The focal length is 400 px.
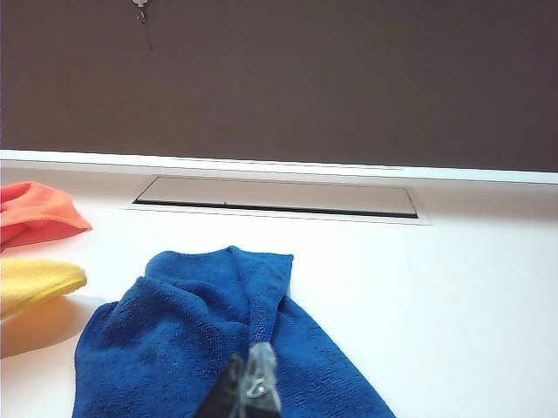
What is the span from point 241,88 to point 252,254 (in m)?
0.273

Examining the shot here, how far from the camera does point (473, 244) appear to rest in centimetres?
44.9

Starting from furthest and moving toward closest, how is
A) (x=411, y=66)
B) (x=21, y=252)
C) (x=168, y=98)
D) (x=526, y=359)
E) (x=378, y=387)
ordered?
(x=168, y=98)
(x=411, y=66)
(x=21, y=252)
(x=526, y=359)
(x=378, y=387)

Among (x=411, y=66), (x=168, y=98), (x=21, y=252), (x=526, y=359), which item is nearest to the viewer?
(x=526, y=359)

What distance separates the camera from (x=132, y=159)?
647mm

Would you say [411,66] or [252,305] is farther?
[411,66]

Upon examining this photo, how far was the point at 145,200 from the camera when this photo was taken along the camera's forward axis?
1.756ft

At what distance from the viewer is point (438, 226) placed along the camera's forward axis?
48.6 cm

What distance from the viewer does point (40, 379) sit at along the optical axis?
280 mm

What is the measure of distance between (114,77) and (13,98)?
0.555ft

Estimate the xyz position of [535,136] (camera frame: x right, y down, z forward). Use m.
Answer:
(0.364, -0.104, 0.576)

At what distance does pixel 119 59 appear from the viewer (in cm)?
56.5

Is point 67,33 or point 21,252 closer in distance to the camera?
point 21,252

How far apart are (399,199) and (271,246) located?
0.213m

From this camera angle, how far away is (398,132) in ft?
1.928

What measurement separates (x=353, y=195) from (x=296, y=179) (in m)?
0.095

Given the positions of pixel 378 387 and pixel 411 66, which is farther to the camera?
pixel 411 66

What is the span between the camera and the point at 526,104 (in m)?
0.555

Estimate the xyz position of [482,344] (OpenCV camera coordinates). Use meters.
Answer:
(0.157, 0.108, 0.315)

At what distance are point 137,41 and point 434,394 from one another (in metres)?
0.547

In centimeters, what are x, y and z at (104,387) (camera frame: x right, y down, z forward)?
(-11.8, 11.8, 26.1)

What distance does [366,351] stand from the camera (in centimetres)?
30.7

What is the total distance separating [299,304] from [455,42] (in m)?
0.407
